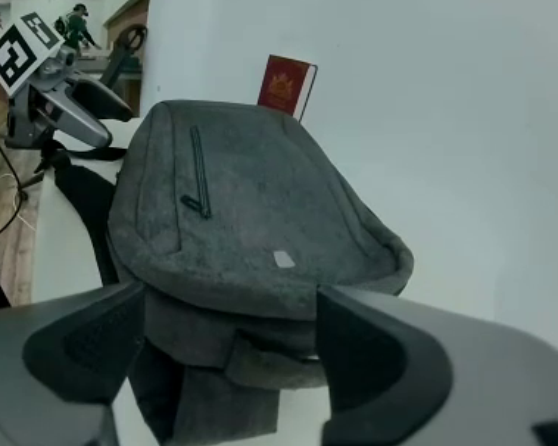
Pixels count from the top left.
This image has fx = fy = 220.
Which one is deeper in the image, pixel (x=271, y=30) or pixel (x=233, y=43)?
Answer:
pixel (x=233, y=43)
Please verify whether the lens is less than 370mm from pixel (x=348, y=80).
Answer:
no
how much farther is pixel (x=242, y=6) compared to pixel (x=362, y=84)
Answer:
120mm
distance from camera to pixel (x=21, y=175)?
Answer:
915mm
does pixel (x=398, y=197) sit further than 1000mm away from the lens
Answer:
no
